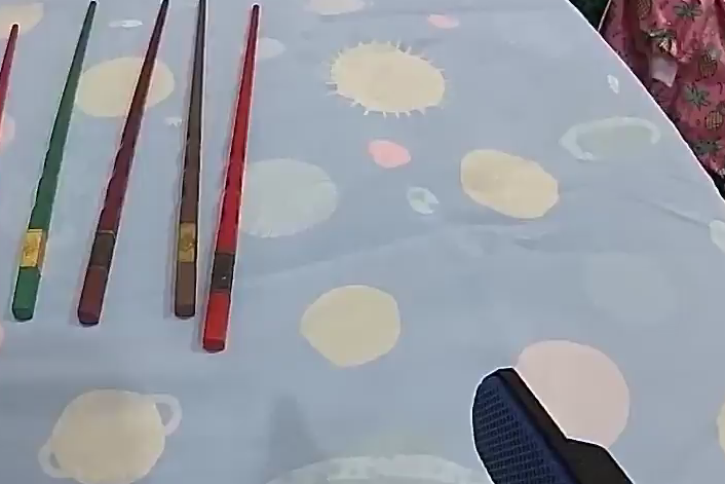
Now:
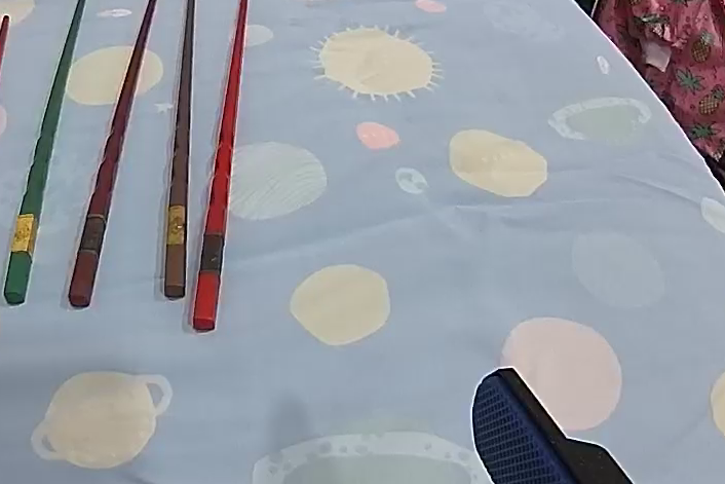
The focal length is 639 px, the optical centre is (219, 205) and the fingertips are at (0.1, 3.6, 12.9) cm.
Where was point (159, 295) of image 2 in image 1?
[169, 314]
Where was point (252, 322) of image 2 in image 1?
[261, 341]
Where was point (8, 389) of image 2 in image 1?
[15, 405]
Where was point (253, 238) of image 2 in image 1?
[263, 256]
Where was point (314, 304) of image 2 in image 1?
[324, 324]
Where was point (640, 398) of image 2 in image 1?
[647, 418]
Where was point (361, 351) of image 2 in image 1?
[371, 372]
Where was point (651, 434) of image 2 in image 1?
[659, 455]
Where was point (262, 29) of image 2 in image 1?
[273, 42]
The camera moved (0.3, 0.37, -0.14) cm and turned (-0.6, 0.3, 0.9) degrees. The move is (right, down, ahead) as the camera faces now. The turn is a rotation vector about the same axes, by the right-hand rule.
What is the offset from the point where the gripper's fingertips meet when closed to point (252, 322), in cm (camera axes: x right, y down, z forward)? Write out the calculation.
Same point in image 1: (261, 341)
Lens distortion: too large to triangulate
Depth ≈ 21.2 cm
Right of the camera = (x - centre x) · depth / focal length = (252 - 219) · 21.2 / 639 = 1.1 cm
Down from the camera = (y - centre y) · depth / focal length = (322 - 205) · 21.2 / 639 = 3.9 cm
From the fingertips = (right, down, depth) - fingertips = (1.1, 3.9, 21.2) - (0.1, 3.6, 12.9) = (1.0, 0.3, 8.3) cm
Between the fingers? no
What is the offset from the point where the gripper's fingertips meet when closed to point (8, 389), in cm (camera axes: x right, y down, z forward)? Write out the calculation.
Same point in image 1: (15, 405)
Lens distortion: too large to triangulate
Depth ≈ 19.6 cm
Right of the camera ≈ -6.9 cm
Down from the camera ≈ 6.1 cm
From the fingertips = (right, down, depth) - fingertips = (-6.9, 6.1, 19.6) - (0.1, 3.6, 12.9) = (-7.0, 2.5, 6.7) cm
Between the fingers? no
